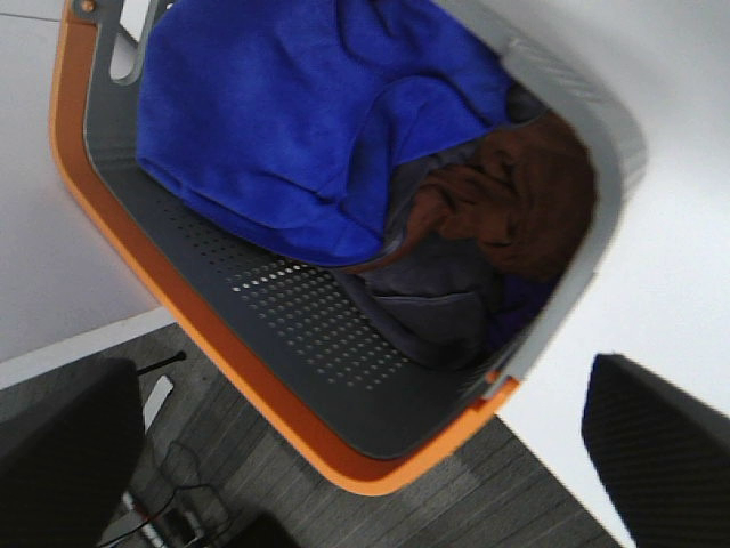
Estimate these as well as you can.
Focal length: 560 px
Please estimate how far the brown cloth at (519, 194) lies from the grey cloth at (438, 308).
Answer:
Approximately 0.098 m.
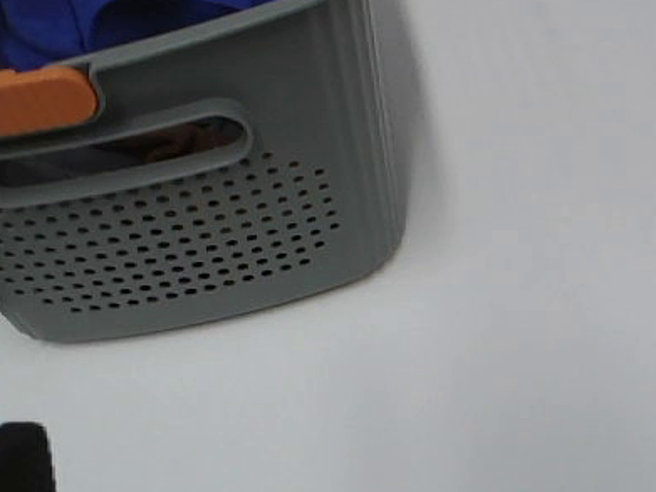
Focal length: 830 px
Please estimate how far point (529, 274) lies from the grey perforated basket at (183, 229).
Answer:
Approximately 0.189 m.
